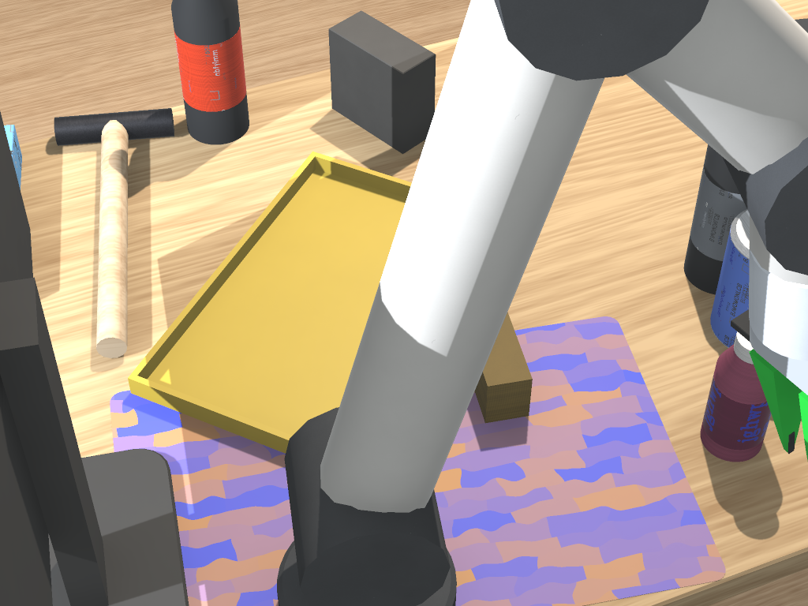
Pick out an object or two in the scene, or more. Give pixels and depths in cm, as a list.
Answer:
- hammer [113,207]: 126.8 cm
- box [382,80]: 131.9 cm

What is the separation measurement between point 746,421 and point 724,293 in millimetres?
129

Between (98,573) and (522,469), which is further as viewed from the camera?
(522,469)

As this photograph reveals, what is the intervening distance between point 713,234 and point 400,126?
0.32 metres

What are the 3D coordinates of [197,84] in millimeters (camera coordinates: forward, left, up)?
(1318, 190, 202)

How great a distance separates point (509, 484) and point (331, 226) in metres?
0.32

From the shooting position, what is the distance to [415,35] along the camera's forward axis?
277.4 centimetres

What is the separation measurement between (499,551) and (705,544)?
0.15 meters

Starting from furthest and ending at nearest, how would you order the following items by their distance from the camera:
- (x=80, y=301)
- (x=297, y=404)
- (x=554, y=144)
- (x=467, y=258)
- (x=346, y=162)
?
(x=346, y=162) → (x=80, y=301) → (x=297, y=404) → (x=467, y=258) → (x=554, y=144)

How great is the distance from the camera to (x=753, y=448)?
3.594 ft

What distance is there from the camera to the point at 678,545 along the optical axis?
1.05 m

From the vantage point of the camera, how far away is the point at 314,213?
1295mm

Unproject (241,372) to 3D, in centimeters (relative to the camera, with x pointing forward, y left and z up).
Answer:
(116.2, 13.2, -5.6)

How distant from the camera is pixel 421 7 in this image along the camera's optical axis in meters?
2.84

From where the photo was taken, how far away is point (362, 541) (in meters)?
0.87

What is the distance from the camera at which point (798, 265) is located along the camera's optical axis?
750 millimetres

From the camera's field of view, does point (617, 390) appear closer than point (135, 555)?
No

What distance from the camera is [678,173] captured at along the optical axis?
1.34 metres
